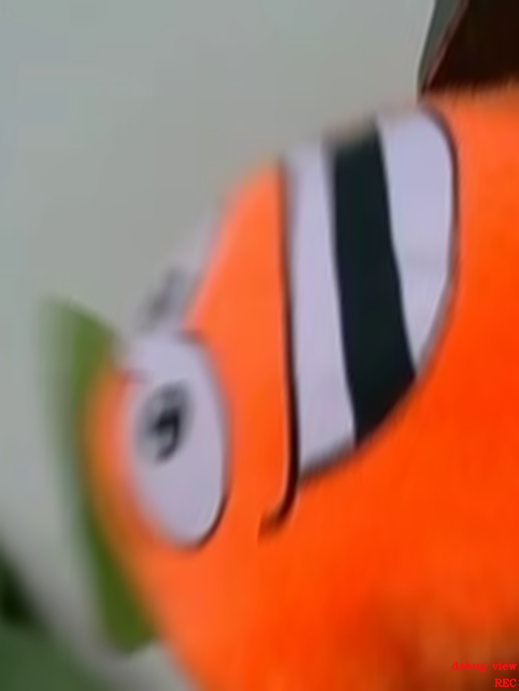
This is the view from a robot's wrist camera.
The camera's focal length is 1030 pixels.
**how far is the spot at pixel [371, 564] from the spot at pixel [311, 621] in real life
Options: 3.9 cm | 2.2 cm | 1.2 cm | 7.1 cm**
1.2 cm

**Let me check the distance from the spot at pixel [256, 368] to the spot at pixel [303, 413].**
0.9 cm

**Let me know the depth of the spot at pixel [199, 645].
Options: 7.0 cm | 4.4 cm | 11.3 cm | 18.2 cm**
11.3 cm

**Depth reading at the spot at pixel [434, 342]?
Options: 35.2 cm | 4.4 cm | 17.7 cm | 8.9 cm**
8.9 cm

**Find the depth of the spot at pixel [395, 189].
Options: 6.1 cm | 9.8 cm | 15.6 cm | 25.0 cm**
9.8 cm

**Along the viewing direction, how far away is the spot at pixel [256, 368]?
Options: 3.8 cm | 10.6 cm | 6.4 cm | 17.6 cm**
10.6 cm

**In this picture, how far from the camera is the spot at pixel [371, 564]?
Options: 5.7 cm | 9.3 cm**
9.3 cm

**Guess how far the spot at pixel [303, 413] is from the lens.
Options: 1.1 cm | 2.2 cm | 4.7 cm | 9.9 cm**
9.9 cm

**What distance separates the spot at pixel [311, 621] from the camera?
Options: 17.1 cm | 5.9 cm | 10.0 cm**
10.0 cm

